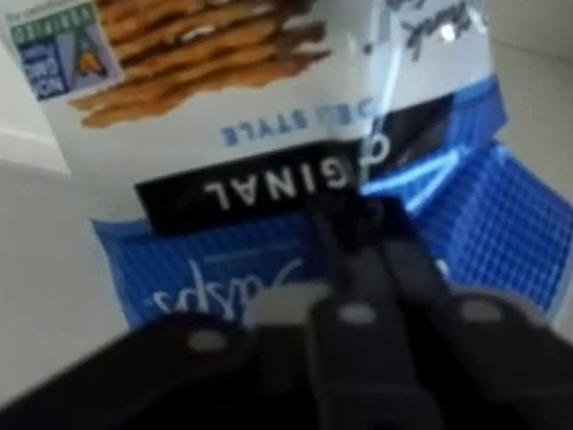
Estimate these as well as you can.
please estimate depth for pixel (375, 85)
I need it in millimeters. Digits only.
150
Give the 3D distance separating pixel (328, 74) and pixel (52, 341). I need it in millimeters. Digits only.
342
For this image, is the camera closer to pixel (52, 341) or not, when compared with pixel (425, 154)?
Nope
